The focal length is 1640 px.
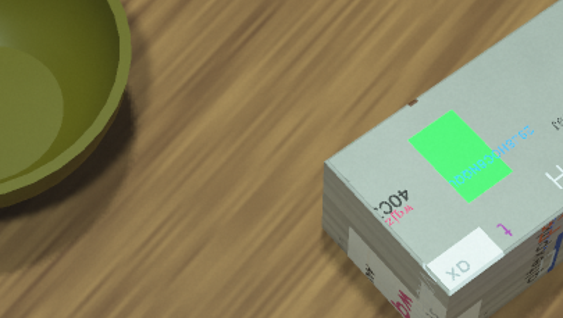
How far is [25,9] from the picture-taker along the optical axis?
453mm

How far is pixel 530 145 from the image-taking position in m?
0.40

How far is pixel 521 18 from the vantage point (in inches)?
18.27

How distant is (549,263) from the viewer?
41.7 centimetres

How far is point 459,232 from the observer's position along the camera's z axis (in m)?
0.39

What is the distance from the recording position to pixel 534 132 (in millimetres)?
403

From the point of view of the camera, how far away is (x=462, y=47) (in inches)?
18.08
